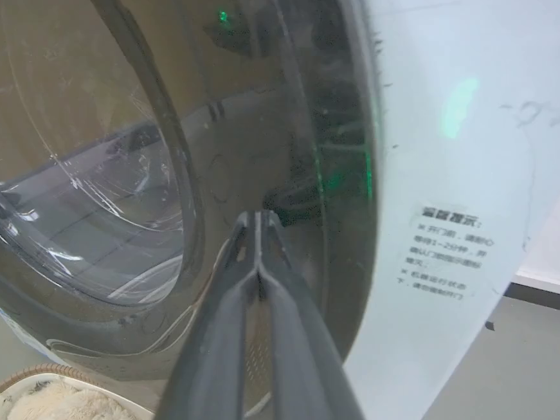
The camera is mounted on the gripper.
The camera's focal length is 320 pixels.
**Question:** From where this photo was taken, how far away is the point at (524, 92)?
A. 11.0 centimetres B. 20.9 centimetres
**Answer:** A

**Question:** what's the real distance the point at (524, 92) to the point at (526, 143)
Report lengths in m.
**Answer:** 0.019 metres.

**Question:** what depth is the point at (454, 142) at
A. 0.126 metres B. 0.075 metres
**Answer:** A

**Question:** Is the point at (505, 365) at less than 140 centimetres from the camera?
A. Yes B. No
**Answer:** A

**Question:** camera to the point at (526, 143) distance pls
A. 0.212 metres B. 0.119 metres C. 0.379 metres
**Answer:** B

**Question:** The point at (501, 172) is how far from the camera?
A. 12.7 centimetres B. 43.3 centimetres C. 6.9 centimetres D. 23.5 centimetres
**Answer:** A

